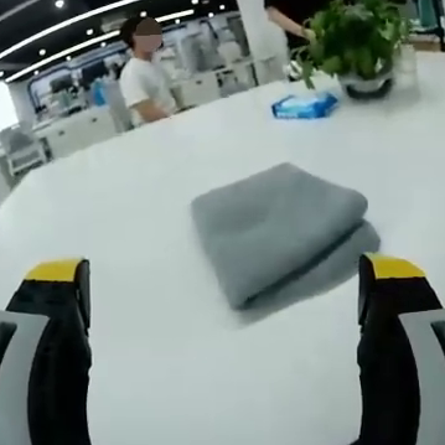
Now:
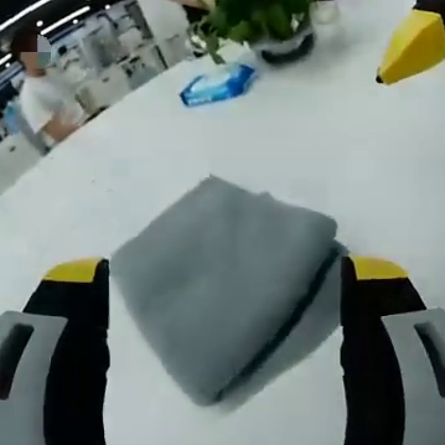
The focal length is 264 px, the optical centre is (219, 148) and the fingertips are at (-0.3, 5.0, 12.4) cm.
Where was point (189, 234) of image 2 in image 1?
[259, 194]
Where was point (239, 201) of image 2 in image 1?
[303, 179]
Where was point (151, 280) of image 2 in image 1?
[222, 217]
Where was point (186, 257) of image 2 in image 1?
[255, 205]
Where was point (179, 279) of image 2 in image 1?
[245, 217]
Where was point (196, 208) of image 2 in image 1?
[270, 180]
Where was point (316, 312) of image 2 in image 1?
[343, 257]
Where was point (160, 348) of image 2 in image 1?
[215, 262]
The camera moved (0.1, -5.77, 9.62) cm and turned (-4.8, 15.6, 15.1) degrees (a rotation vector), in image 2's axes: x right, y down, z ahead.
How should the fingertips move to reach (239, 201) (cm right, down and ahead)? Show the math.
In image 1: (303, 179)
Lens distortion: small
Without the rotation = (303, 179) rotated by (4.8, -15.6, -15.1) degrees = (231, 143)
Parallax in y = 143 - 201 = -58 px
Pixels from centre = 143 - 148 = -5 px
Depth = (focal length * move down - pixels from centre * move ahead) / parallax = (264 * (-5.77) - (-5) * 9.62) / (-58) = (-1523.28 - (-48.1)) / (-58) = -1475.18 / (-58) = 25.4 cm
Right of the camera = (x - centre x) * depth / focal length = (239 - 219) * 25.4 / 264 = 1.9 cm
Down from the camera = (y - centre y) * depth / focal length = (201 - 148) * 25.4 / 264 = 5.1 cm
From the fingertips = (right, down, depth) - fingertips = (1.9, 5.1, 25.4) - (-0.3, 5.0, 12.4) = (2.2, 0.1, 13.0) cm
Between the fingers? no
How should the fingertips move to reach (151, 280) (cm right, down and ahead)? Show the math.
In image 1: (222, 217)
Lens distortion: too large to triangulate
Estimated depth: about 21.5 cm
Right of the camera: about -6.2 cm
Down from the camera: about 12.2 cm
From the fingertips = (right, down, depth) - fingertips = (-6.2, 12.2, 21.5) - (-0.3, 5.0, 12.4) = (-5.9, 7.2, 9.1) cm
Between the fingers? no
